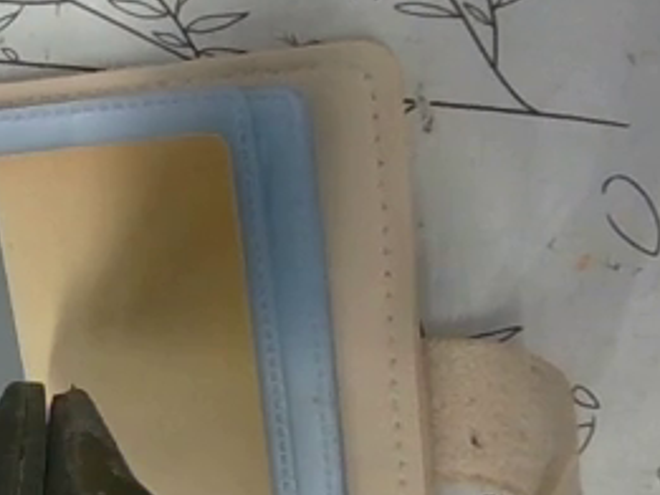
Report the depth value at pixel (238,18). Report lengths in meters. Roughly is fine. Roughly 0.15 meters.
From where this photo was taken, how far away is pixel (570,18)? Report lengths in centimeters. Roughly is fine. Estimated at 14 centimeters.
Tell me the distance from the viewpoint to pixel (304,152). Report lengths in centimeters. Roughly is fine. About 15 centimeters from the camera.
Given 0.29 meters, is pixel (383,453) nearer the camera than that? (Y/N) Y
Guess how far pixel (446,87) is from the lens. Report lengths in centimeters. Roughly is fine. Somewhere near 15 centimeters.
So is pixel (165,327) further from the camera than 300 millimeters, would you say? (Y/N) N
